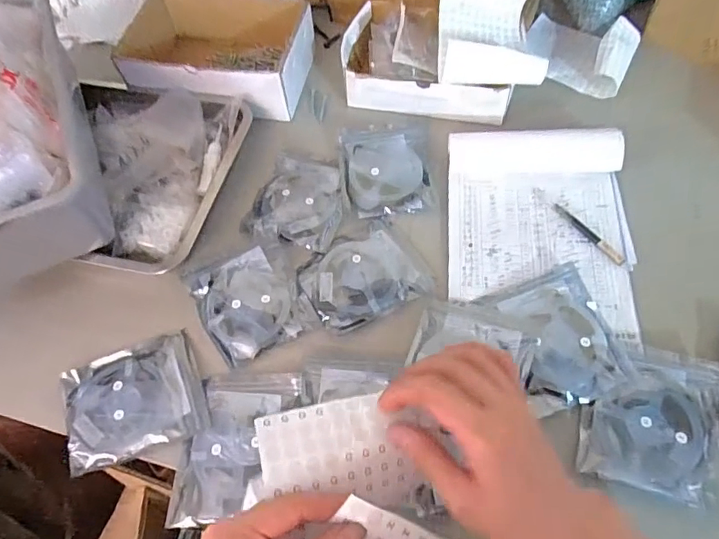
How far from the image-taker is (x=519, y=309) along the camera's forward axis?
1.831 feet

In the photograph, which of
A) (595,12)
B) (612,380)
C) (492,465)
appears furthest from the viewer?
(595,12)

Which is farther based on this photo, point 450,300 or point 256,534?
point 450,300

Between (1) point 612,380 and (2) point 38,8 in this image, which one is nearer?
(1) point 612,380

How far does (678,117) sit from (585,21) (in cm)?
22.2

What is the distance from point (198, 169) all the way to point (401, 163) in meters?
0.280

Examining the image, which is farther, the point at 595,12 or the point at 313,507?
the point at 595,12

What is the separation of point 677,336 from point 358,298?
370 millimetres

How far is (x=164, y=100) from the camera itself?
697mm

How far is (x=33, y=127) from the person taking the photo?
21.55 inches

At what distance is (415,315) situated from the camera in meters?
0.573

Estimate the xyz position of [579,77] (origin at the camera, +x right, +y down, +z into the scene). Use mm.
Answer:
(330, -288, 740)

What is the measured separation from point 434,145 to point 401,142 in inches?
1.84

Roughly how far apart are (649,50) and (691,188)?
0.251 metres

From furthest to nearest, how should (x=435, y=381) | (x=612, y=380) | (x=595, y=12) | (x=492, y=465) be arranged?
(x=595, y=12), (x=612, y=380), (x=435, y=381), (x=492, y=465)

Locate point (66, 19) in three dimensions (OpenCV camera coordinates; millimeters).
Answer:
(-564, -481, 945)

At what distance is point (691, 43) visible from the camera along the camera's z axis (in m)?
0.736

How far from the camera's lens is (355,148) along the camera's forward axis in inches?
27.12

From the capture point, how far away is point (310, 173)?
0.682 m

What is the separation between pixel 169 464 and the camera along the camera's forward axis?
51.0cm

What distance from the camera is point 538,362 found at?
52.3 cm

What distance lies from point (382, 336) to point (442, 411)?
27.0cm

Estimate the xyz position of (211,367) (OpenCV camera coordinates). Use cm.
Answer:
(-16.7, 11.1, 55.5)
